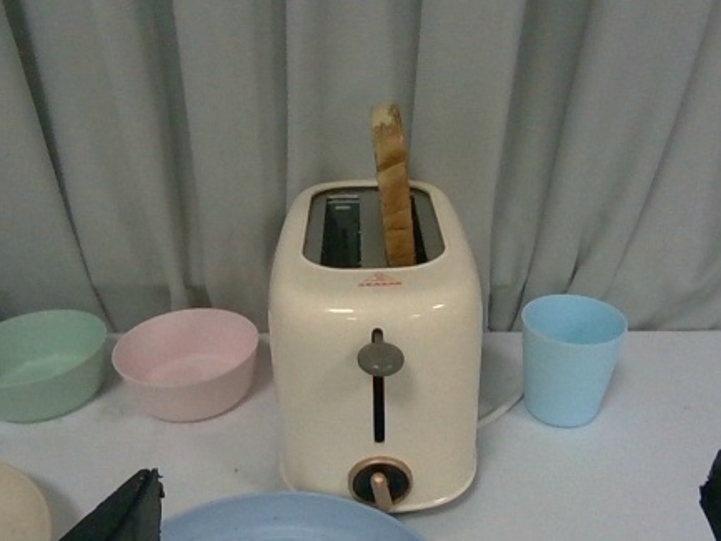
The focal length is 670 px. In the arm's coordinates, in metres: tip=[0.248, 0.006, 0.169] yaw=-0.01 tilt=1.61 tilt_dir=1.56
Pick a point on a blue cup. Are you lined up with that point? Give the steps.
Blue cup: pixel (556, 383)
Going straight down, the gripper lands: below the picture
Offset right in the picture: about 0.135 m
Offset up in the picture: about 0.334 m
Picture right, in the arm's axes = (cos(yaw), sin(yaw)) = (cos(-0.01), sin(-0.01)) = (1.000, -0.010)
Picture up, in the arm's axes = (-sin(yaw), cos(yaw)) = (0.010, 1.000)
Move = offset right * picture right + offset up * picture up = 0.135 * (1.000, -0.010) + 0.334 * (0.010, 1.000) = (0.138, 0.333) m
New position = tip + move = (0.248, 0.006) + (0.138, 0.333) = (0.386, 0.339) m
Distance to move = sqrt(0.138^2 + 0.333^2) = 0.360 m
Lined up (within 0.02 m)? 0.360 >= 0.02, so no
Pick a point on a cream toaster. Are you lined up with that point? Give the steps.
Cream toaster: pixel (375, 342)
Going straight down, the gripper lands: below the picture
Offset right in the picture: about 0.000 m
Offset up in the picture: about 0.230 m
Picture right, in the arm's axes = (cos(yaw), sin(yaw)) = (cos(-0.01), sin(-0.01)) = (1.000, -0.010)
Picture up, in the arm's axes = (-sin(yaw), cos(yaw)) = (0.010, 1.000)
Move = offset right * picture right + offset up * picture up = 0.000 * (1.000, -0.010) + 0.230 * (0.010, 1.000) = (0.002, 0.230) m
New position = tip + move = (0.248, 0.006) + (0.002, 0.230) = (0.250, 0.236) m
Distance to move = sqrt(0.002^2 + 0.230^2) = 0.230 m
Lined up (within 0.02 m)? 0.230 >= 0.02, so no
